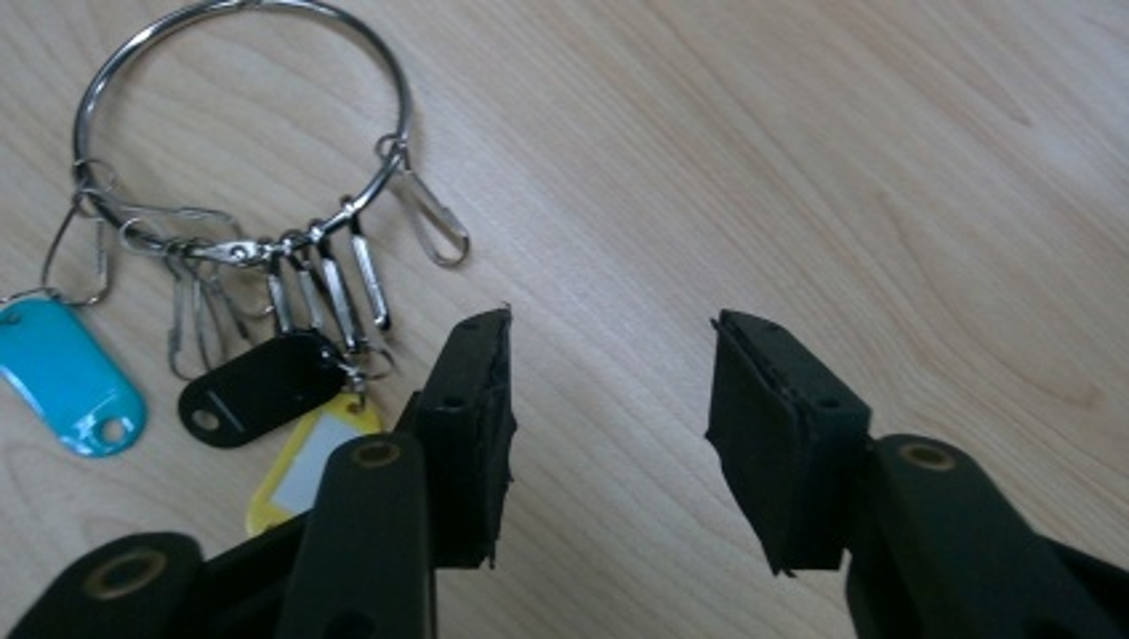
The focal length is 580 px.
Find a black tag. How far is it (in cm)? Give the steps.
Pixel: (259, 387)
Endpoints: (185, 427), (337, 351)
Apparent size = √((337 - 185)² + (427 - 351)²) = 170 px
Physical size ≈ 4.3 cm
Depth = focal length · physical size / apparent size = 580 · 4.3 / 170 = 14.7 cm
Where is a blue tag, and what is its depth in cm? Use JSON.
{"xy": [67, 371], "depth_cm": 15.1}
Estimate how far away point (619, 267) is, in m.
0.17
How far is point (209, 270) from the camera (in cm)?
16.0
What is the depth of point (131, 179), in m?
0.16
